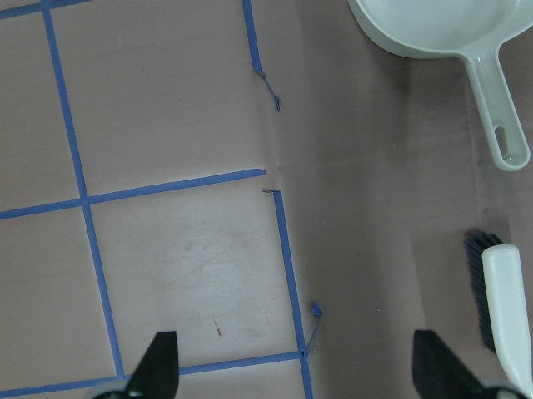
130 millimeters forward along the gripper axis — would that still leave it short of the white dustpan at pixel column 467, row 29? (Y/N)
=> Y
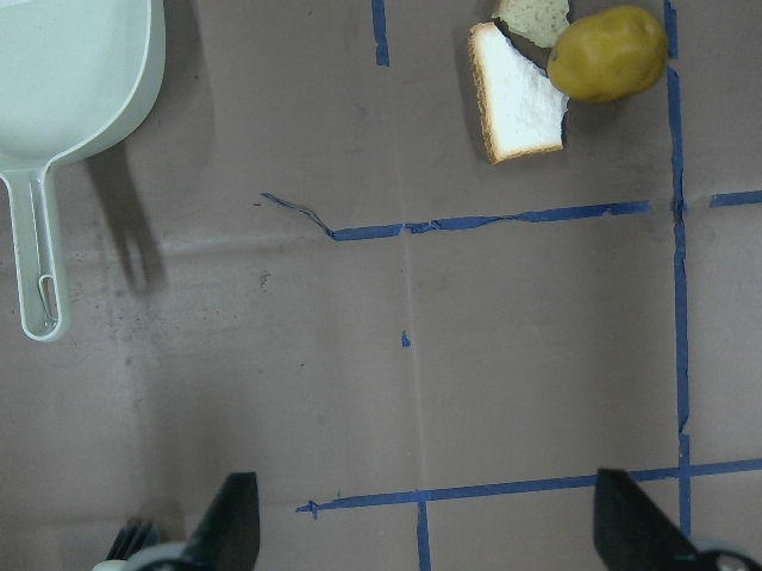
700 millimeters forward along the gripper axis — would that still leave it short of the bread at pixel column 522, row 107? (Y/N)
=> N
